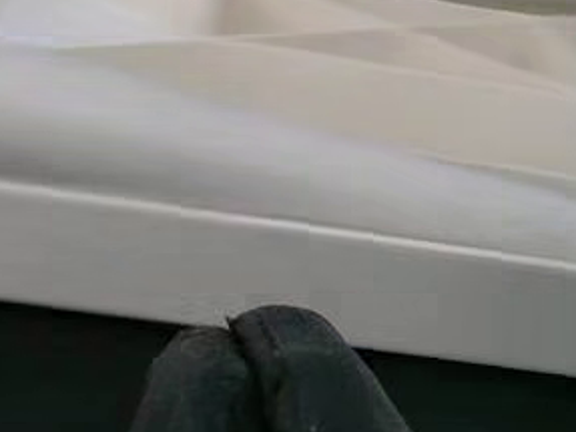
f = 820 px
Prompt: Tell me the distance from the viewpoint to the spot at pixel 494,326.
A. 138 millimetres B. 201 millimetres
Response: B

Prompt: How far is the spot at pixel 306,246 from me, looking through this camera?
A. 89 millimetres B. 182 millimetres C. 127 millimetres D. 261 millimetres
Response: B

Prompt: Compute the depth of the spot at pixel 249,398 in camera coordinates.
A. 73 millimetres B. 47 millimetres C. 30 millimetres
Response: A

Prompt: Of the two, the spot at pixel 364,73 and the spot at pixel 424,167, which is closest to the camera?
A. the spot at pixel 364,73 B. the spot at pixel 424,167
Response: B

